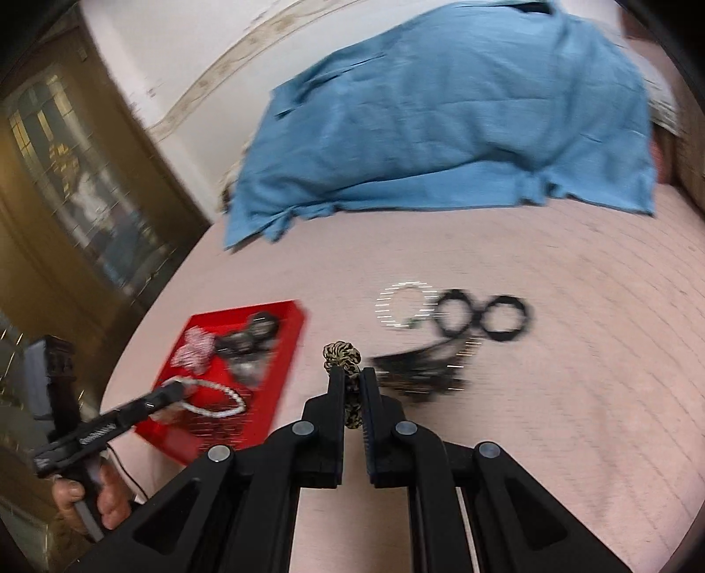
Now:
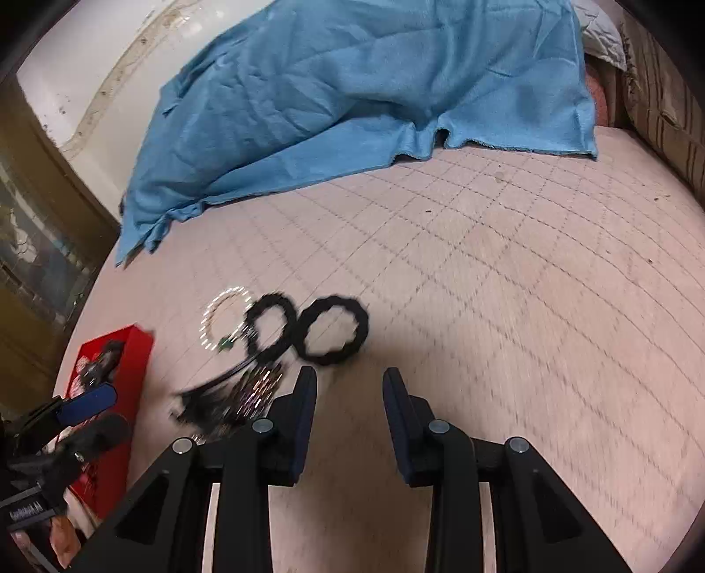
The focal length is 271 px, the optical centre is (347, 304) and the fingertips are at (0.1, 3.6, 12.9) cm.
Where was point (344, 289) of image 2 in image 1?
[507, 292]
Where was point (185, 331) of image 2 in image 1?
[352, 312]
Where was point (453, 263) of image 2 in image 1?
[571, 283]
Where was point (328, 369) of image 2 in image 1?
[504, 343]
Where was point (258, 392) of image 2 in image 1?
[461, 358]
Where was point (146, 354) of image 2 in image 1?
[301, 328]
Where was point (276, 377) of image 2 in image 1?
[473, 347]
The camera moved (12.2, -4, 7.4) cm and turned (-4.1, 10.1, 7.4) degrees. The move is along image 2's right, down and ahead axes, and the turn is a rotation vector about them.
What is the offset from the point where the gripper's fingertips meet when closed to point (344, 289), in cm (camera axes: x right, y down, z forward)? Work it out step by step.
Match in image 1: (507, 292)
Lens distortion: too large to triangulate
Depth by eye ≈ 20.6 cm
Right of the camera = (x − centre x) × depth ÷ focal length = (344 − 347) × 20.6 ÷ 271 = -0.2 cm
Down from the camera = (y − centre y) × depth ÷ focal length = (289 − 304) × 20.6 ÷ 271 = -1.1 cm
Offset = (right, down, depth) − fingertips = (-0.2, -1.1, 20.6) − (0.1, 3.6, 12.9) = (-0.3, -4.7, 7.7) cm
Is that point where the fingertips would close? no
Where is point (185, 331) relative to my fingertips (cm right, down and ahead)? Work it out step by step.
Match in image 1: (352, 312)
Lens distortion: too large to triangulate
Depth by eye ≈ 25.1 cm
Right of the camera ≈ -17.4 cm
Down from the camera ≈ 2.9 cm
Offset = (right, down, depth) − fingertips = (-17.4, 2.9, 25.1) − (0.1, 3.6, 12.9) = (-17.5, -0.7, 12.2) cm
Is that point where the fingertips would close? no
